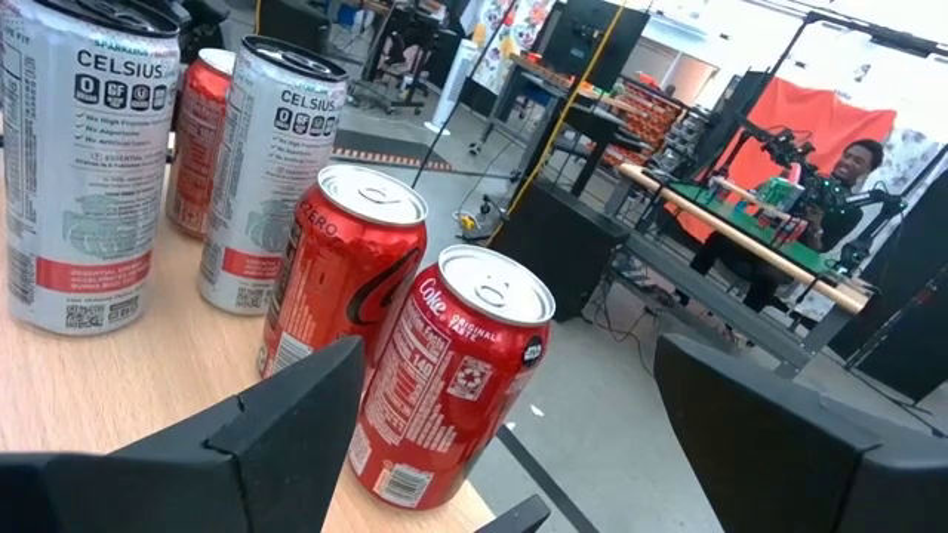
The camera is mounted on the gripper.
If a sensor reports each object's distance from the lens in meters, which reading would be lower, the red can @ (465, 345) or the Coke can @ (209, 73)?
The red can

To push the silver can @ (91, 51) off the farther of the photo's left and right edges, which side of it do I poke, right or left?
Left

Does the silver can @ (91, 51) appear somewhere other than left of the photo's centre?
No

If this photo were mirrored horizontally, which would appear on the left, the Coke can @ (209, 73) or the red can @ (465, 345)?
The red can

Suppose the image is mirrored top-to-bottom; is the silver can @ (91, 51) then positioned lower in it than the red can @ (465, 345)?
Yes

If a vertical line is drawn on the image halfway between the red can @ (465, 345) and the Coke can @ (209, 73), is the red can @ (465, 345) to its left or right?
Right

